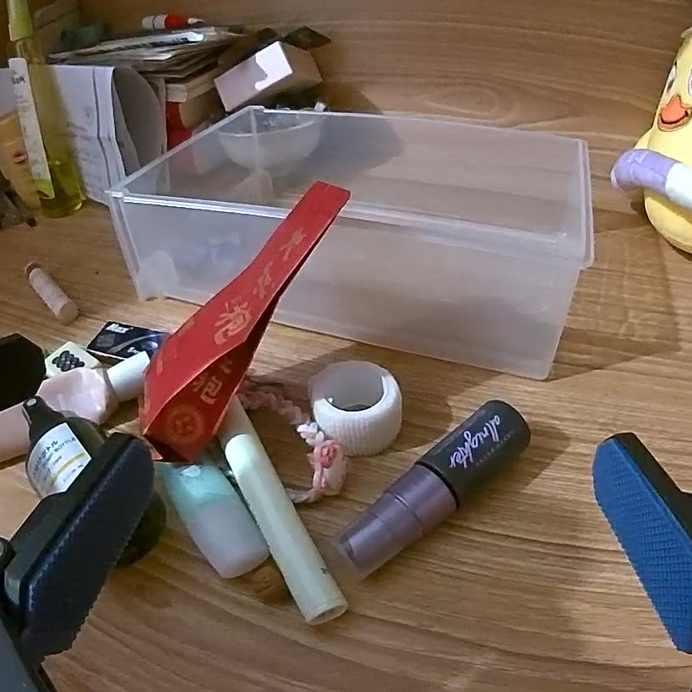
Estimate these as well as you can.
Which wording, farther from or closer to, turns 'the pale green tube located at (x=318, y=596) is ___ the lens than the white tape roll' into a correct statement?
closer to
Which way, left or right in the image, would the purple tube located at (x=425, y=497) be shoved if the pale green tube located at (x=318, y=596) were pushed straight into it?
right
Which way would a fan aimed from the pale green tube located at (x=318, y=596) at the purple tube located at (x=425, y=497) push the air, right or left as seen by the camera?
right
